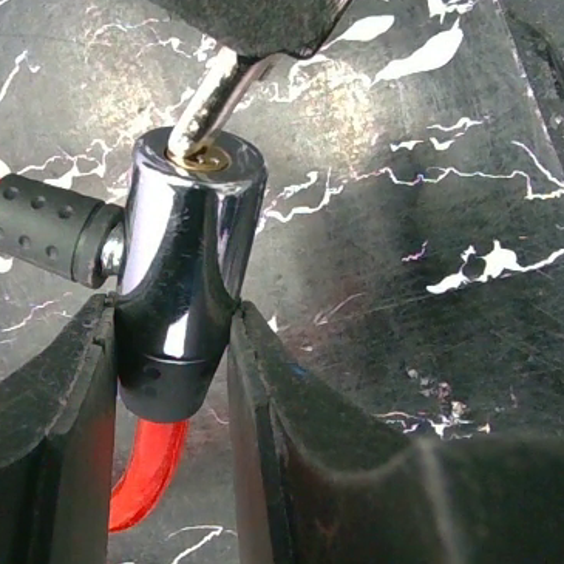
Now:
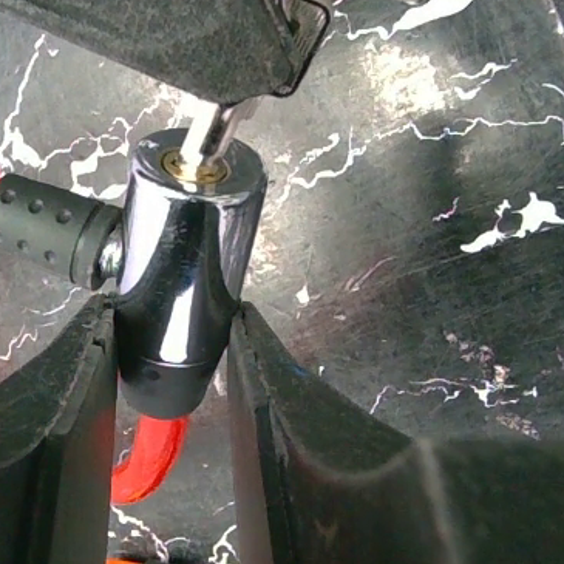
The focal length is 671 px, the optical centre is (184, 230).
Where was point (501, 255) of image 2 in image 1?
[464, 297]
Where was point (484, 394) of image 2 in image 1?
[440, 429]
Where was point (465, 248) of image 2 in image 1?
[431, 288]
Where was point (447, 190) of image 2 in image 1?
[417, 233]
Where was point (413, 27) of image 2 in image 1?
[394, 78]
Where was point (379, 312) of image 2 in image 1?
[345, 346]
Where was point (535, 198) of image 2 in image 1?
[498, 246]
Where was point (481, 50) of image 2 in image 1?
[456, 105]
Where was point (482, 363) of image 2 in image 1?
[441, 399]
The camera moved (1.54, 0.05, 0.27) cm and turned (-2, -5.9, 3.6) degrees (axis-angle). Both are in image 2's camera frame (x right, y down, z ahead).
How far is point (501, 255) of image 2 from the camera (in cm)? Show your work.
Match in image 1: (464, 297)
Lens distortion: small
Without the rotation = (464, 297) rotated by (2, 5.9, -3.6) degrees = (551, 255)
Shift in x = 551 - 501 = 50 px
Pixels from centre = 551 - 184 = 367 px
Depth = (focal length × move right - pixels from centre × move ahead) / shift = (671 × 1.54 - 367 × 0.27) / 50 = (1033.34 - 99.09) / 50 = 934.25 / 50 = 18.7 cm
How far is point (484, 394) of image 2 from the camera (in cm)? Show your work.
Match in image 1: (440, 429)
Lens distortion: small
Without the rotation = (440, 429) rotated by (2, 5.9, -3.6) degrees = (532, 393)
Shift in x = 532 - 484 = 48 px
Pixels from centre = 532 - 184 = 348 px
Depth = (focal length × move right - pixels from centre × move ahead) / shift = (671 × 1.54 - 348 × 0.27) / 48 = (1033.34 - 93.96) / 48 = 939.38 / 48 = 19.6 cm
